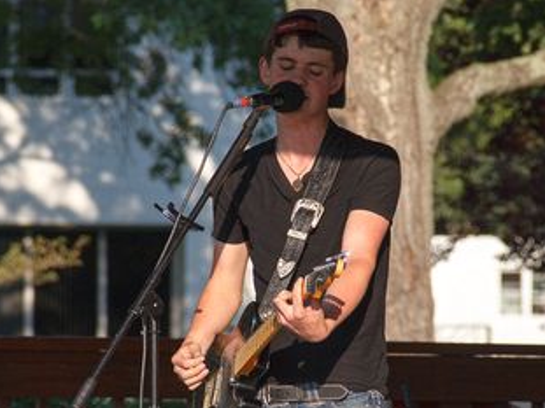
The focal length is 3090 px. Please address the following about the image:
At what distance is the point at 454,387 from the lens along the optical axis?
1126 cm

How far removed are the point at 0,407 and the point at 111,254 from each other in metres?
33.9

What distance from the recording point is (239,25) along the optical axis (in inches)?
1162

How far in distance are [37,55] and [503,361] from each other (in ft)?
68.0

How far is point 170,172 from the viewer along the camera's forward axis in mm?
35762

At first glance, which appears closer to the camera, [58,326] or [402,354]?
[402,354]

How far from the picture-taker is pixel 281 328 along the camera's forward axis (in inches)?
294

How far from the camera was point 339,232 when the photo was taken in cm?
771

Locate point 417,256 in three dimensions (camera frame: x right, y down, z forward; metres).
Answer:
(1.12, 0.40, 23.75)

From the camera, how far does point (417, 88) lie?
23962mm

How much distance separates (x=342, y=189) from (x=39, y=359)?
134 inches

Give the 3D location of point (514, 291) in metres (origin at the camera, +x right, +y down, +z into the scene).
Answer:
(4.25, 1.54, 54.36)

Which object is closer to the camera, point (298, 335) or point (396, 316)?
point (298, 335)

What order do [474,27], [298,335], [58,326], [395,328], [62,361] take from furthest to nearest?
1. [58,326]
2. [474,27]
3. [395,328]
4. [62,361]
5. [298,335]

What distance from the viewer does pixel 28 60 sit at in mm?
33135

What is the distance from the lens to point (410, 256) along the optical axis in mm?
23672

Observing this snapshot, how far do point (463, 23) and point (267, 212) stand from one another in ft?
77.7

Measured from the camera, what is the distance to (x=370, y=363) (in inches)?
302

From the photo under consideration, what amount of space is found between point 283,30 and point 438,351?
11.9 ft

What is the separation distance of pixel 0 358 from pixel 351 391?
3.50 m

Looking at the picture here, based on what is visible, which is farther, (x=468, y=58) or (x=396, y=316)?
(x=468, y=58)

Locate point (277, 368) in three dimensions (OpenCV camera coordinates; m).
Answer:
(0.01, 0.41, 7.68)

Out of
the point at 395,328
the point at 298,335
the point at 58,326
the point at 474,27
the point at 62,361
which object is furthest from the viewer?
the point at 58,326
